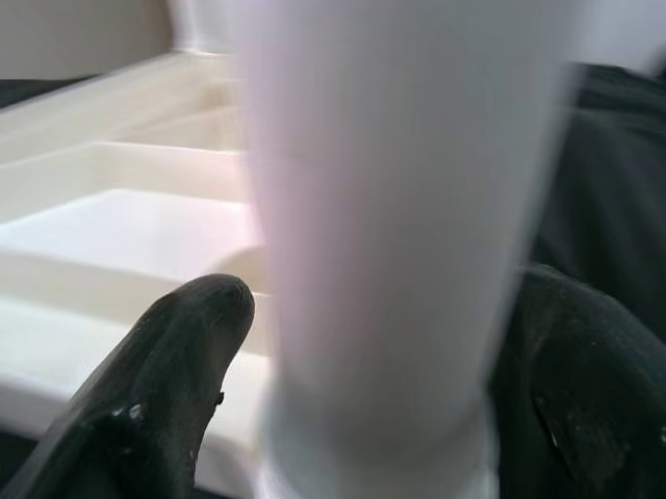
In this photo, of the spot at column 172, row 323 and the spot at column 220, row 364, the one closer to the camera is the spot at column 172, row 323.
In this image, the depth of the spot at column 181, row 289 is roughly 3.4 in.
Measured in 3D, the distance from the spot at column 562, row 470 to the spot at column 181, row 289 is 3.2 in.
The camera is separated from the spot at column 195, row 366 by 2.8 in.
Judging by eye, the spot at column 562, row 470 is 3.0 in from the camera.
The camera is separated from the spot at column 183, row 308 by 2.8 in.
Straight-line distance, the spot at column 220, row 364 to the spot at column 183, row 308: 0.9 in.
